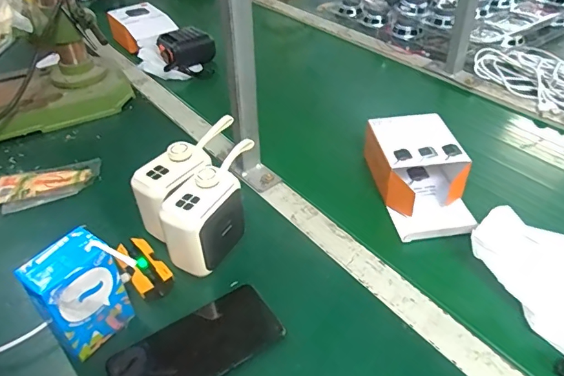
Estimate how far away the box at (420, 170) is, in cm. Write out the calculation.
Edges: (420, 114), (420, 240)
Physical size: about 15.7 cm
Apparent size = 240 - 114 = 126 px
Focal length: about 450 px
Depth = focal length * physical size / apparent size = 450 * 15.7 / 126 = 56.1 cm
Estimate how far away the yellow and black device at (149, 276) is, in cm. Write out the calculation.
Edges: (120, 242), (164, 295)
Physical size: about 7.3 cm
Apparent size = sqrt((164 - 120)^2 + (295 - 242)^2) = 69 px
Depth = focal length * physical size / apparent size = 450 * 7.3 / 69 = 47.6 cm
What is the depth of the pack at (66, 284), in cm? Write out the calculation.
Edges: (51, 243), (114, 334)
Physical size: about 10.1 cm
Apparent size = sqrt((114 - 51)^2 + (334 - 243)^2) = 111 px
Depth = focal length * physical size / apparent size = 450 * 10.1 / 111 = 40.9 cm
